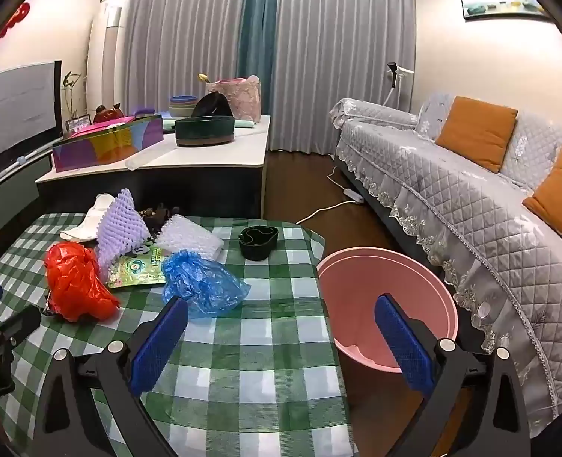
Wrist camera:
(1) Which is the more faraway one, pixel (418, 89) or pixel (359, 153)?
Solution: pixel (418, 89)
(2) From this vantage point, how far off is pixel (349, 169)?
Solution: ~1.36 metres
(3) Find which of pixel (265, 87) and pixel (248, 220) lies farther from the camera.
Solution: pixel (265, 87)
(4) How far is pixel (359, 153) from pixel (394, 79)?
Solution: ~1.20 metres
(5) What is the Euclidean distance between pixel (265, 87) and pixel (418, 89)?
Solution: ~1.49 metres
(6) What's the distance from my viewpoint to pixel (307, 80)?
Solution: ~1.80 metres
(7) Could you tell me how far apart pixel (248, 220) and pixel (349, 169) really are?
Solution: ~1.14 metres
